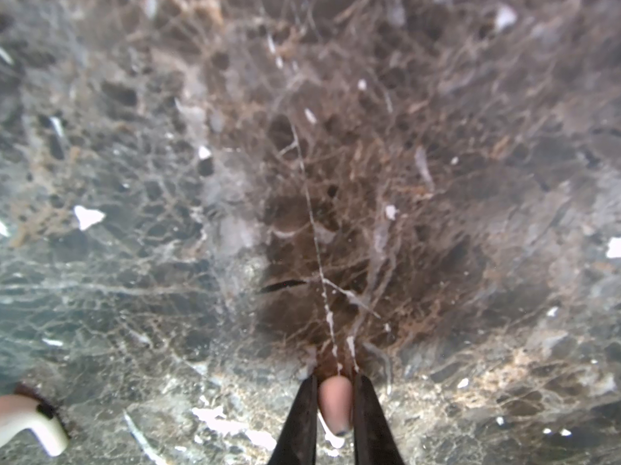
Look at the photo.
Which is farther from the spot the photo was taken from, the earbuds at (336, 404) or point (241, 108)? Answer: The earbuds at (336, 404)
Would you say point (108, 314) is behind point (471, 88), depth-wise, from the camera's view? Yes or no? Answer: Yes
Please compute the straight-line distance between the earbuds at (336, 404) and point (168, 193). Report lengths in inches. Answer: 3.2 inches
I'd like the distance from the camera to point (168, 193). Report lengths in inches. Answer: 2.9 inches
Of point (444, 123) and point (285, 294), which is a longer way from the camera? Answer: Point (285, 294)
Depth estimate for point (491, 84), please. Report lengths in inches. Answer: 2.3 inches
